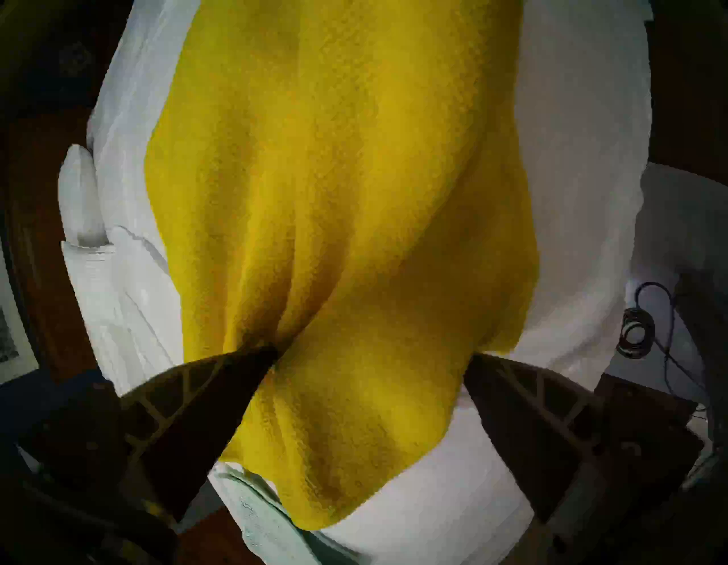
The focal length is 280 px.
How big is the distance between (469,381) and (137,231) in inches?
20.45

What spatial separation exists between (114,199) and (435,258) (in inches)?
31.17

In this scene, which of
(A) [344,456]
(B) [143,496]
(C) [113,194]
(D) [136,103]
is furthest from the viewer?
(C) [113,194]

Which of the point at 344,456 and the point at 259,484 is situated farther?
the point at 259,484

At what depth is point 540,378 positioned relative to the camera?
7.3 centimetres

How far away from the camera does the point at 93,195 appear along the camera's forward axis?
89.9 cm

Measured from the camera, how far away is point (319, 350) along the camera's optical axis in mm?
99

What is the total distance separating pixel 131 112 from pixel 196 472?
0.443 meters

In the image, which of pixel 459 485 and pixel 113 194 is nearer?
pixel 459 485

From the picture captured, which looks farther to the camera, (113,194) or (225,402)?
(113,194)

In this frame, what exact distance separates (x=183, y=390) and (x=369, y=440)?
68 millimetres

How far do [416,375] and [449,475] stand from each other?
68 millimetres

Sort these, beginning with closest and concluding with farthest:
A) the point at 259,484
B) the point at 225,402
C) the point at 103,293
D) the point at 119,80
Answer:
1. the point at 225,402
2. the point at 259,484
3. the point at 119,80
4. the point at 103,293

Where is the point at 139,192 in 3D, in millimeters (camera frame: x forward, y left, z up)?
(324, 290, 110)

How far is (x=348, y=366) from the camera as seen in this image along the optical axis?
9.7 centimetres

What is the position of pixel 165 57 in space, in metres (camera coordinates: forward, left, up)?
(0.166, 0.146, 0.164)

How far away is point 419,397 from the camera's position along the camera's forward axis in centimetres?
9.0

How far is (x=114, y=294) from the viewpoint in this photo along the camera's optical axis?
91.9cm

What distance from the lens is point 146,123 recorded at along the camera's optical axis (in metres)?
0.235

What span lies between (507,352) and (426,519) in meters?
0.106

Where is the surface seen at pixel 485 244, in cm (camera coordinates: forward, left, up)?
(8.5, -3.9, 1.0)

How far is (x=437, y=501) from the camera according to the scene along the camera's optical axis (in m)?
0.122

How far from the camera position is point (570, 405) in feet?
0.205
